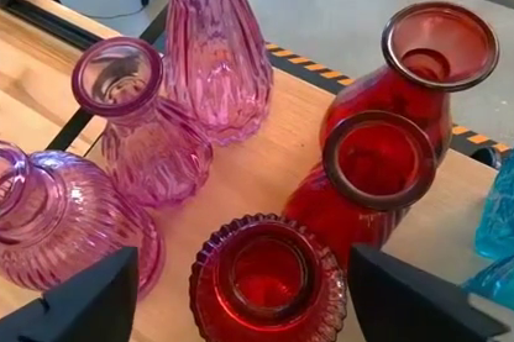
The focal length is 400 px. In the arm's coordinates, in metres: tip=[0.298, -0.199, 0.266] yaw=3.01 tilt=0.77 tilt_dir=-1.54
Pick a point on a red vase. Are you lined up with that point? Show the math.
Red vase: pixel (439, 43)
Where the gripper would land, going straight down: (251, 279)
Offset right in the image ≈ 0.080 m
Offset up in the image ≈ 0.094 m
Image right, in the arm's axes = (cos(yaw), sin(yaw)) = (cos(3.01), sin(3.01)) = (-0.991, 0.131)
Image up, in the arm's axes = (-sin(yaw), cos(yaw)) = (-0.131, -0.991)
Move = offset right · image right + offset up · image up = 0.080 · (-0.991, 0.131) + 0.094 · (-0.131, -0.991) = (-0.092, -0.083) m
Target = tip + move = (0.298, -0.199) + (-0.092, -0.083) = (0.206, -0.282) m
Distance to move = √((-0.092)² + (-0.083)²) = 0.124 m
Lined up (within 0.02 m)? 0.124 ≥ 0.02, so no
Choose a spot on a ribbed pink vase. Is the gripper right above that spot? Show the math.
Ribbed pink vase: pixel (156, 148)
Where the gripper would land, going straight down: (251, 279)
Offset right in the image ≈ -0.046 m
Offset up in the image ≈ 0.072 m
Image right, in the arm's axes = (cos(yaw), sin(yaw)) = (cos(3.01), sin(3.01)) = (-0.991, 0.131)
Image up, in the arm's axes = (-sin(yaw), cos(yaw)) = (-0.131, -0.991)
Move = offset right · image right + offset up · image up = -0.046 · (-0.991, 0.131) + 0.072 · (-0.131, -0.991) = (0.036, -0.077) m
Target = tip + move = (0.298, -0.199) + (0.036, -0.077) = (0.334, -0.276) m
Distance to move = √(0.036² + (-0.077)²) = 0.085 m
Lined up (within 0.02 m)? 0.085 ≥ 0.02, so no
